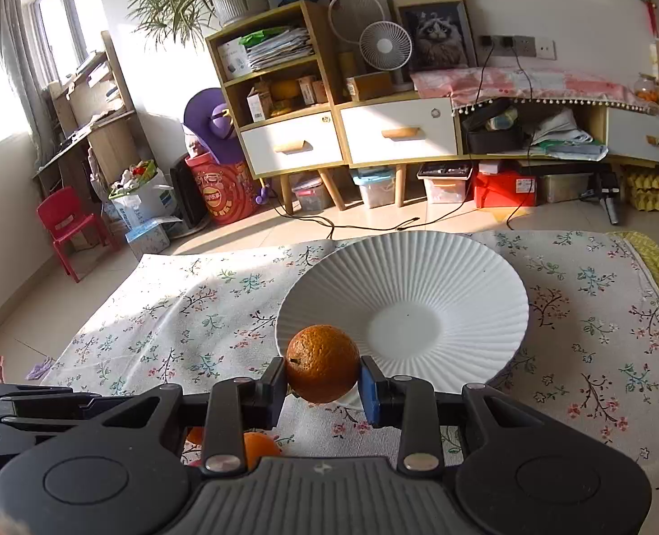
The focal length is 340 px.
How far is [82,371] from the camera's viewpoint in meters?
0.351

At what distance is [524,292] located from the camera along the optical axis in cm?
23.4

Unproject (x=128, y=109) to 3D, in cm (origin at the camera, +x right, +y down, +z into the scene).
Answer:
(-111.3, -90.5, 148.8)

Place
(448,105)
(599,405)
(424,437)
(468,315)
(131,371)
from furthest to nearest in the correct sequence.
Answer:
(448,105) → (131,371) → (468,315) → (599,405) → (424,437)

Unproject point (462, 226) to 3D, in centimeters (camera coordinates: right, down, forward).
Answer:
(42.6, -13.5, 101.8)

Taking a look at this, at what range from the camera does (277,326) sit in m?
0.278

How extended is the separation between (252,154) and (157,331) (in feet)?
3.189

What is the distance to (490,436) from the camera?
59 millimetres

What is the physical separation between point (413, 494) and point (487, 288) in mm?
257

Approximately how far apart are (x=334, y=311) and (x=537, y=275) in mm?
211

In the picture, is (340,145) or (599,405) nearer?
(599,405)

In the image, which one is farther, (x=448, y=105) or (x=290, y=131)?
(x=290, y=131)

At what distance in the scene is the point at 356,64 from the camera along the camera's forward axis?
3.447 feet

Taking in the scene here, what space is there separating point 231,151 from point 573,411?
137.1 centimetres

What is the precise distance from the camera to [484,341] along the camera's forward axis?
0.229 m

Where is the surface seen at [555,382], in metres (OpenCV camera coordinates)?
(0.170, 0.083, 0.199)

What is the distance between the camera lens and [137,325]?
40.1 cm

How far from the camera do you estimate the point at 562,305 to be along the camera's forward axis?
0.258 meters

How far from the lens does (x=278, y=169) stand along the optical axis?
1.220 m

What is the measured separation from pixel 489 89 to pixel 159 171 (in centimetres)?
157.4

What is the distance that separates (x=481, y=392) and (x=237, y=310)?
32.9 cm

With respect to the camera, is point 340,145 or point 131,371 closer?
point 131,371

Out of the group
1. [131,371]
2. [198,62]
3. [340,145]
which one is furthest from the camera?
[198,62]
